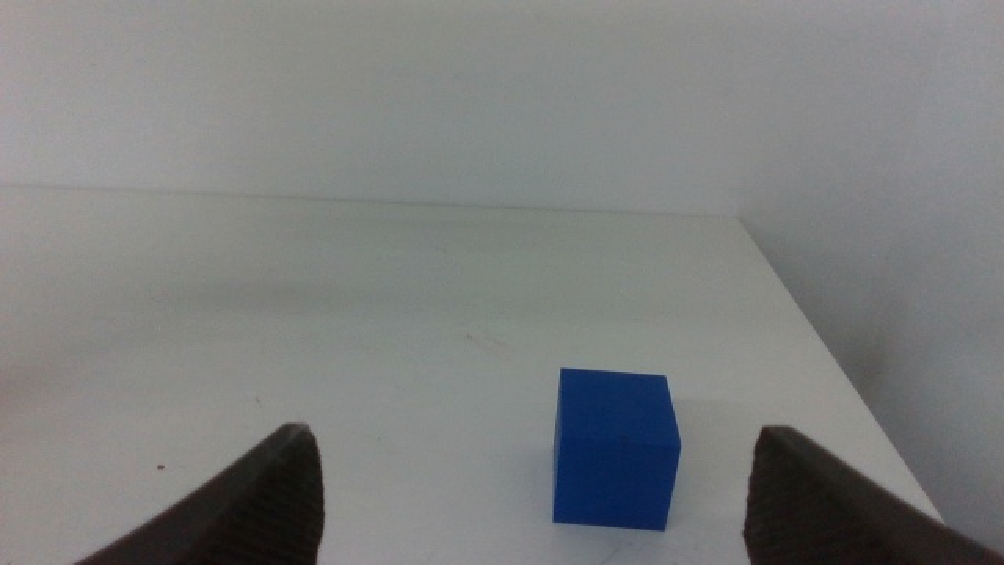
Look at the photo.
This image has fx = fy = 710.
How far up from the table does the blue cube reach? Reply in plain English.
I'd say 5.3 centimetres.

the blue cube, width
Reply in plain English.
That'd be about 5.0 centimetres.

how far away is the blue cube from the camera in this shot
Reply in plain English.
The depth is 28.6 centimetres.

